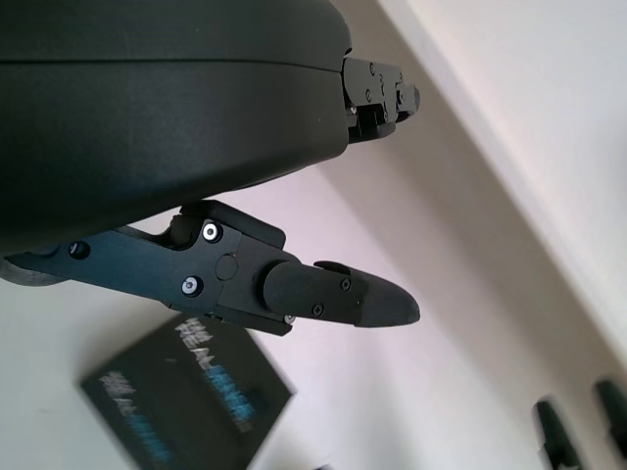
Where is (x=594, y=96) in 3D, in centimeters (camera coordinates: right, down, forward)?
(29.3, -14.0, 39.6)

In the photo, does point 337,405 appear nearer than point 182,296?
No

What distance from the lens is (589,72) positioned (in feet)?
1.27

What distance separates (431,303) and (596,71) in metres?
0.30

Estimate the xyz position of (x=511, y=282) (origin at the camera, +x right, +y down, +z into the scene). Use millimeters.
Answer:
(236, 60, 451)

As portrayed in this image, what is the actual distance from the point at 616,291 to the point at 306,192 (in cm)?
39.1

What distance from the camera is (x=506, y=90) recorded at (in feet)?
1.35

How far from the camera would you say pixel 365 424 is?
11.79 inches

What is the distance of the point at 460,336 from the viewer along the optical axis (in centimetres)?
49.6

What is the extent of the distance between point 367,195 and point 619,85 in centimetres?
27.6

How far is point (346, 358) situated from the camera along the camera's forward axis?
1.060ft

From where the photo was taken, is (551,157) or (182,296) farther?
(551,157)

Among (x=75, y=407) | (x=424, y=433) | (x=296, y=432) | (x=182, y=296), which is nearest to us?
(x=182, y=296)

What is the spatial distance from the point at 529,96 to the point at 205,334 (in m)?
0.41

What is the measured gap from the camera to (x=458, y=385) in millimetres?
447

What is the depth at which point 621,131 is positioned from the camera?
0.40 metres

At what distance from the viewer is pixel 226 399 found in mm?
193

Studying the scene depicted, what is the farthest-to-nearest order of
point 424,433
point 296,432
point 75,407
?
1. point 424,433
2. point 296,432
3. point 75,407

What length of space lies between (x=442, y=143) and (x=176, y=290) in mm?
386

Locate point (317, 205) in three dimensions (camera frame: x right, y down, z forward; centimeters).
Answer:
(0.6, -2.8, 41.3)

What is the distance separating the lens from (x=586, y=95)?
15.63 inches

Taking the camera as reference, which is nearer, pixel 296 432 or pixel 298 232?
pixel 296 432

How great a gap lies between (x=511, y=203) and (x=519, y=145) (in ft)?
0.23
